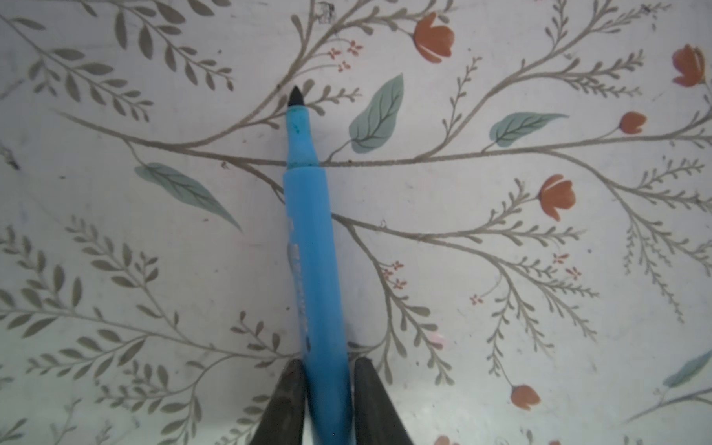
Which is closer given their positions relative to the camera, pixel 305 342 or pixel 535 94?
pixel 305 342

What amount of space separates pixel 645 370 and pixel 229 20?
0.205m

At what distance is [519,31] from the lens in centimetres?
10.8

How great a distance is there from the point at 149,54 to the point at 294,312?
10.1 centimetres

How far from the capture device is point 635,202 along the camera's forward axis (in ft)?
0.380

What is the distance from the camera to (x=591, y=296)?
0.113 metres

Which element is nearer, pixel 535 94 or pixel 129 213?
pixel 129 213

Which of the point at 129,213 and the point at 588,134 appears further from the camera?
the point at 588,134

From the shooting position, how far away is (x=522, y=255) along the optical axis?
0.357ft

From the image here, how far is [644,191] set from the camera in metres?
0.116

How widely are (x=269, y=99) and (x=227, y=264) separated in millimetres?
59

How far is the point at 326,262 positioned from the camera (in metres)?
0.085

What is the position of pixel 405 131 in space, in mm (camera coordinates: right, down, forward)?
(18, -32, 102)

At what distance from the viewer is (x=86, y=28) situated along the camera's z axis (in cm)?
8.4

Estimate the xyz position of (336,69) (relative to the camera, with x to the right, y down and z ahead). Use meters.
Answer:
(-0.008, -0.053, 0.098)

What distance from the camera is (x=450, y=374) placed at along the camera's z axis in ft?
0.345

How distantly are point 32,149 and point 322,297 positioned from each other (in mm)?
112

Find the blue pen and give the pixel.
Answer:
[308,242]
